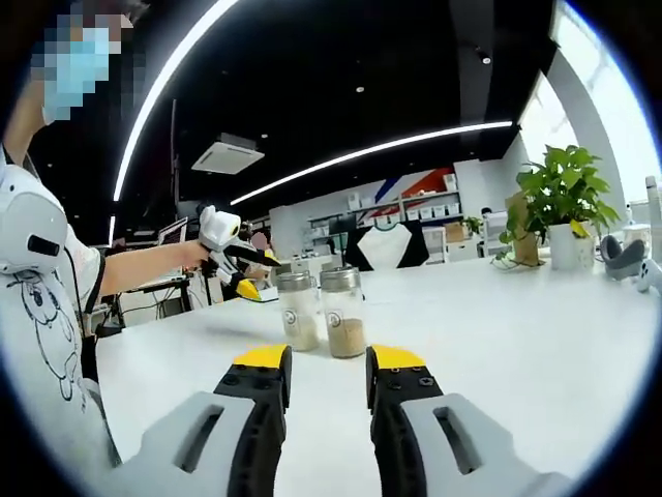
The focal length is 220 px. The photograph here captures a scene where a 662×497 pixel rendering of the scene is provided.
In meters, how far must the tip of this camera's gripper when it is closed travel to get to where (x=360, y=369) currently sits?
0.151

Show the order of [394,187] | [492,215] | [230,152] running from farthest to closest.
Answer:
[394,187] > [230,152] > [492,215]

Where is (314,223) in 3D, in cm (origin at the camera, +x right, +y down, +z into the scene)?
(-34.3, -63.1, 547.8)

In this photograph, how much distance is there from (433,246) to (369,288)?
2.010m

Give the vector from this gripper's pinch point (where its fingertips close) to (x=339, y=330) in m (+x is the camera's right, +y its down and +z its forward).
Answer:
(0.004, 0.054, 0.148)

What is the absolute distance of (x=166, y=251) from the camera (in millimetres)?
366

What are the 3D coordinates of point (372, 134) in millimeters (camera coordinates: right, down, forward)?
(811, -2090, 3564)

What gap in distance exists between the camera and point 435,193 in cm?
448.1

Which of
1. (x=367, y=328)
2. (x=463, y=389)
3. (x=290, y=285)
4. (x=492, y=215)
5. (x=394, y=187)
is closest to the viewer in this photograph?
(x=463, y=389)

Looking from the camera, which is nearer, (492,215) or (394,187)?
(492,215)

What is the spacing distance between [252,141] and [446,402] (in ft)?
12.103

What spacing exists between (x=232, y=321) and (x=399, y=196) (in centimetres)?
517.2

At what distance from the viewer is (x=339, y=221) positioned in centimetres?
427.4

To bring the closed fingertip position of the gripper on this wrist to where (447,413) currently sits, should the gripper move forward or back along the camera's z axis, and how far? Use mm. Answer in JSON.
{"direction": "back", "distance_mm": 78}

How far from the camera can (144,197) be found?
2469 mm

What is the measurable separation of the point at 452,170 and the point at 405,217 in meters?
1.704

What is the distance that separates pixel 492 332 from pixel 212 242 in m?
0.504

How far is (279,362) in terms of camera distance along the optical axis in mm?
85

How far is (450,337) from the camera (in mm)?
266

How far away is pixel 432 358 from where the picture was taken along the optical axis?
0.225 metres

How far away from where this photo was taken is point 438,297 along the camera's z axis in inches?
18.55

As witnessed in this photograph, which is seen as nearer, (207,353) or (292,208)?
(207,353)

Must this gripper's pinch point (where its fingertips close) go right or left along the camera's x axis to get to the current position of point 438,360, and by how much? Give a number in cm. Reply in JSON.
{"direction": "right", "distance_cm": 12.2}

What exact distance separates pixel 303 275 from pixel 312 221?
17.106 ft

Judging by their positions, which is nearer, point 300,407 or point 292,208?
point 300,407

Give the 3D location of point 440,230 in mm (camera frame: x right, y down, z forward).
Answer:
(1312, -210, 2333)

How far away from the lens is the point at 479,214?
3990 mm
